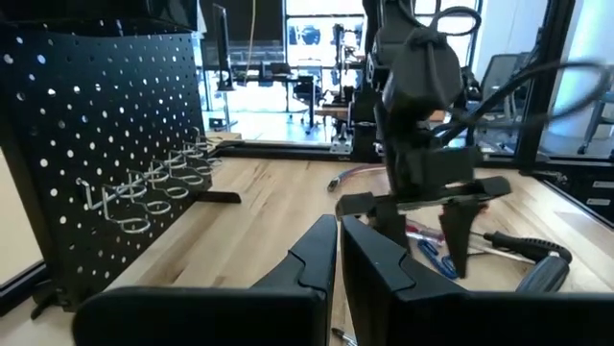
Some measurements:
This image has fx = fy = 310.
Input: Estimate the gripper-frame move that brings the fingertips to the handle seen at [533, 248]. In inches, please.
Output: right by 11.2, down by 6.7, forward by 10.0
